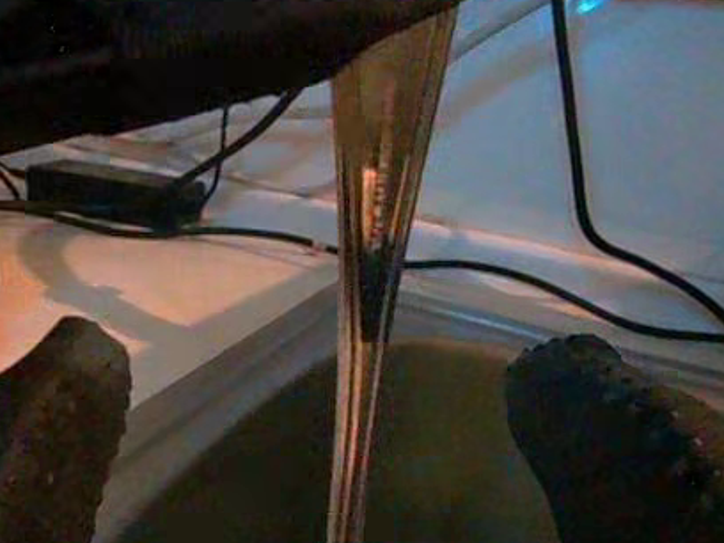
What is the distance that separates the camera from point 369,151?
94 millimetres

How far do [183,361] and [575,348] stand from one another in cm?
25.2

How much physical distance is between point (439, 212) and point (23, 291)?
284 mm

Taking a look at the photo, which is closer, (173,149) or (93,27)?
(93,27)

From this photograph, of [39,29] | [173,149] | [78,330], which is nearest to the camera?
[39,29]

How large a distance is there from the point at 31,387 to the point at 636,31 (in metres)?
0.445

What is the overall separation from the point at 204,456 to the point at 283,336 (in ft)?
0.370

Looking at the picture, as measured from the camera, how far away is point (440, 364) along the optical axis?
16.24 inches

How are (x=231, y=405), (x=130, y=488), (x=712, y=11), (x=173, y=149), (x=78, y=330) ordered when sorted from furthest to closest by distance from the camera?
(x=173, y=149)
(x=712, y=11)
(x=231, y=405)
(x=130, y=488)
(x=78, y=330)

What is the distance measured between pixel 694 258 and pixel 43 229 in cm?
43.5

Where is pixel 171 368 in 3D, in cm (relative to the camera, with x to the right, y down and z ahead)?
(-8.7, 4.4, 31.4)

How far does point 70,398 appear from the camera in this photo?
78mm

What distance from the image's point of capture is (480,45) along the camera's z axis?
1.553 ft

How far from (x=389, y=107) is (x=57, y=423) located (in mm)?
55

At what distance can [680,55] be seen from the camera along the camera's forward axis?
43.8cm

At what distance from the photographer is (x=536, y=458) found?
3.95 inches

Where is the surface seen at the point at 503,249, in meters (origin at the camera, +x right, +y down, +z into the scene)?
(0.095, -0.015, 0.498)

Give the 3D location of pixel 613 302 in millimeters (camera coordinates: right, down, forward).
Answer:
(159, 21, 471)

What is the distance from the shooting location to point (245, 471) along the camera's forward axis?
29.7 cm

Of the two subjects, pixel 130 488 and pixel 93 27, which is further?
pixel 130 488

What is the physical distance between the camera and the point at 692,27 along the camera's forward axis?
0.434 meters

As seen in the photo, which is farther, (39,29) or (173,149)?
(173,149)

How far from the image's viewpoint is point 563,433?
0.305 ft
